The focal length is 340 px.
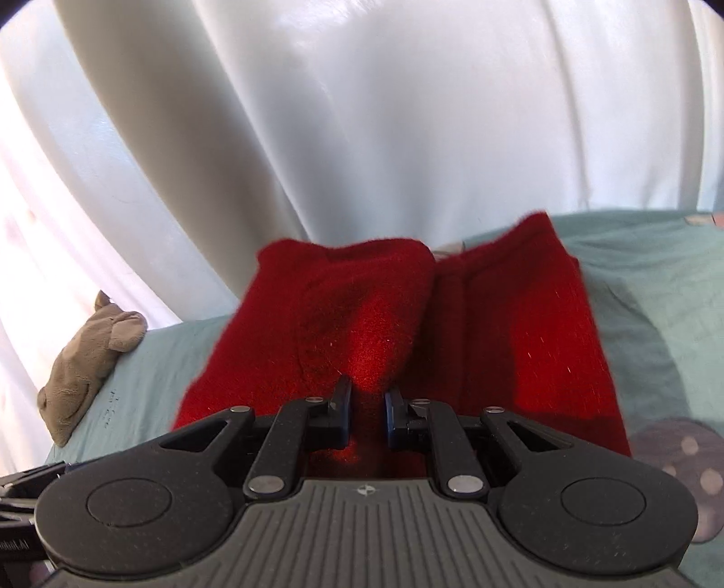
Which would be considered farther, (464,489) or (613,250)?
(613,250)

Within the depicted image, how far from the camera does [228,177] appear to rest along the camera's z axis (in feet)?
1.177

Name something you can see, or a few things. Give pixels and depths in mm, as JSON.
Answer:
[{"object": "grey plush toy", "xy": [86, 362], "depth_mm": 484}]

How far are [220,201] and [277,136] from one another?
4.72 inches

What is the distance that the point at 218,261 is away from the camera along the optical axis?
16.98 inches

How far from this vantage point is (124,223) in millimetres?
414

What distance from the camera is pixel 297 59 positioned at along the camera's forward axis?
25.2 centimetres

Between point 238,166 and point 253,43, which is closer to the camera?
point 253,43

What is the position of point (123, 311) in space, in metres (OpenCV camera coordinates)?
(-0.564, 0.010, 0.630)

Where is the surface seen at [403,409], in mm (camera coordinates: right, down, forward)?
(11, 32, 102)

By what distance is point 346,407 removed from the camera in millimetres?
101

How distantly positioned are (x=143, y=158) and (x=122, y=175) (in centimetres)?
8.8

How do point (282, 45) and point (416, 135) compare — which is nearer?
point (282, 45)

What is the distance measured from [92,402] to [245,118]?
60.1cm

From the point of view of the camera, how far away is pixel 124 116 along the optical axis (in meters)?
0.269

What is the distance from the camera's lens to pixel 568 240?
284 millimetres

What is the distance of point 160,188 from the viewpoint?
1.119 ft

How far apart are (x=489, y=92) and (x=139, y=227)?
0.499 meters
